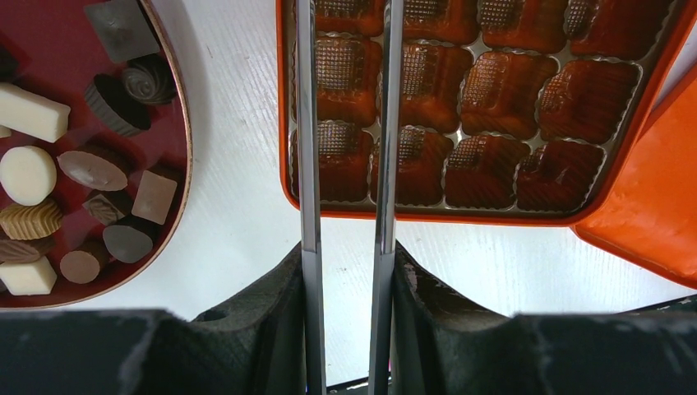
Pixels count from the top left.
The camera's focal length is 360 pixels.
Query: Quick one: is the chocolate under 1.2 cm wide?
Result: Nope
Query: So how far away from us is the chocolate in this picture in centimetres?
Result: 21.4 cm
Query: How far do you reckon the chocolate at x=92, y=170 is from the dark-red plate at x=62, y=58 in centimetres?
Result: 6.4 cm
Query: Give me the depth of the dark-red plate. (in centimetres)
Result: 19.7 cm
